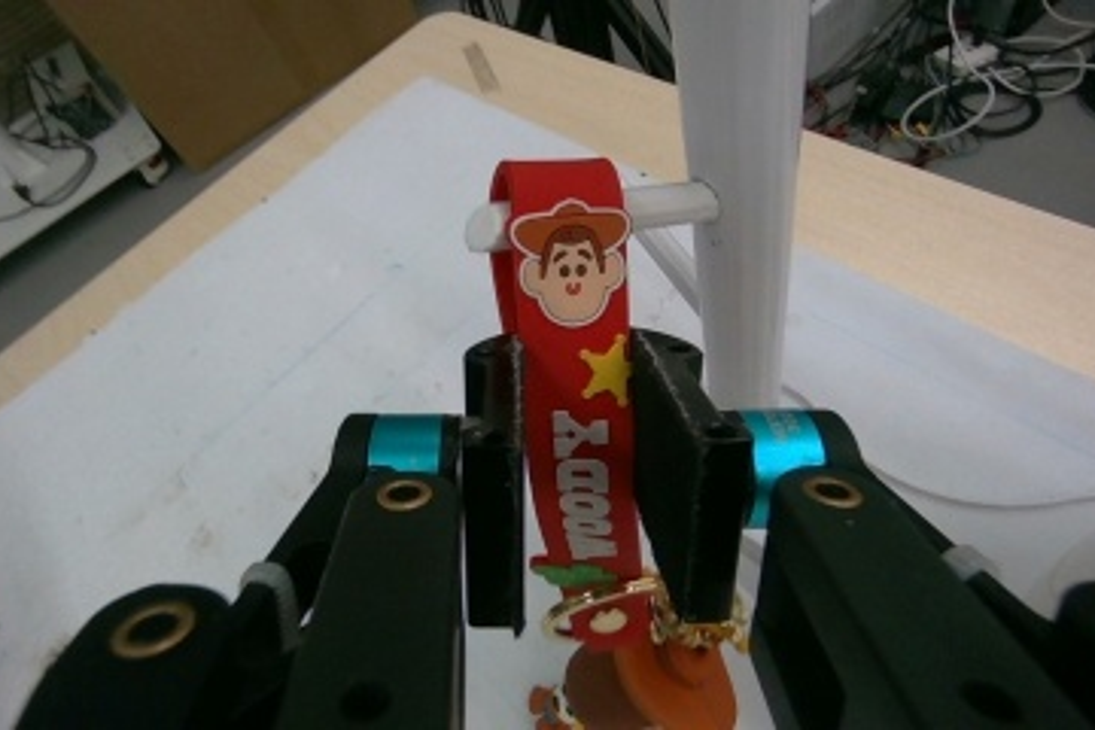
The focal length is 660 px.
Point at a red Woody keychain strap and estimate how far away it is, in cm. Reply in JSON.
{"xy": [558, 266], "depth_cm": 9.6}
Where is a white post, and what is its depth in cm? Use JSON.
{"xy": [737, 38], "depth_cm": 9.5}
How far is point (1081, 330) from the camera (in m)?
0.24
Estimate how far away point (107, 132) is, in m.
1.76
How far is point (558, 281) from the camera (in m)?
0.10
